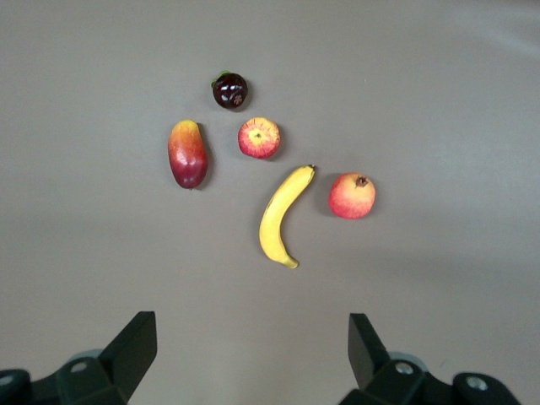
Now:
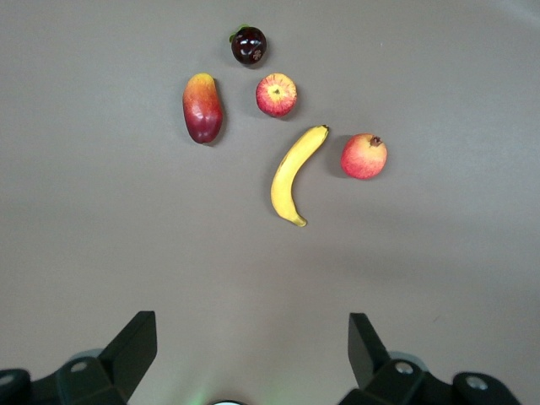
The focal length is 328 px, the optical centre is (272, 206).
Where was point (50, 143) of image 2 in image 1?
[45, 191]
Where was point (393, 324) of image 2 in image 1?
hidden
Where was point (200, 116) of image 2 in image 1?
[184, 163]
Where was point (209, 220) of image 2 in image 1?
[200, 263]
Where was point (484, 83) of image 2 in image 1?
[476, 114]
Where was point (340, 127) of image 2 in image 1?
[328, 166]
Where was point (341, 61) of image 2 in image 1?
[325, 99]
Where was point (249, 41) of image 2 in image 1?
[229, 87]
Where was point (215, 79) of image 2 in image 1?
[200, 124]
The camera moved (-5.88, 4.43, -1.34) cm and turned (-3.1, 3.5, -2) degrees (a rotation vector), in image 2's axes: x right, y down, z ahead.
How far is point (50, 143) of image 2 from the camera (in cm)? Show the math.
Same point in image 1: (45, 191)
Lens distortion: small
Without the rotation = (45, 191) rotated by (3.1, -3.5, 2) degrees = (14, 163)
Parallax in x = 14 - 50 = -36 px
Pixels from centre = 14 - 272 = -258 px
Depth = (focal length * move right - pixels from centre * move ahead) / parallax = (328 * (-5.88) - (-258) * (-1.34)) / (-36) = (-1928.64 - 345.72) / (-36) = -2274.36 / (-36) = 63.2 cm
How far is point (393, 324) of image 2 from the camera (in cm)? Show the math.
Same point in image 1: hidden, so can't triangulate
Depth by eye ~ 66.5 cm
